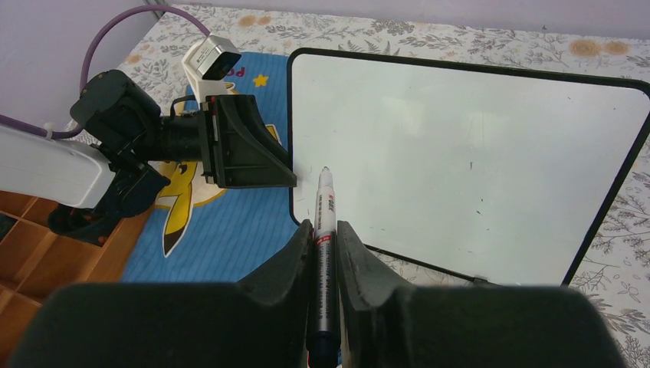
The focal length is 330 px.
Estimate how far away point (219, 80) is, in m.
0.369
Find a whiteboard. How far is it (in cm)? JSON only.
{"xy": [472, 152], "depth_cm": 29.3}
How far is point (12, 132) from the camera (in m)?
0.280
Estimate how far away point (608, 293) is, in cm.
34.2
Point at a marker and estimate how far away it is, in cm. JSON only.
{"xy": [323, 336], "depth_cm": 9.0}
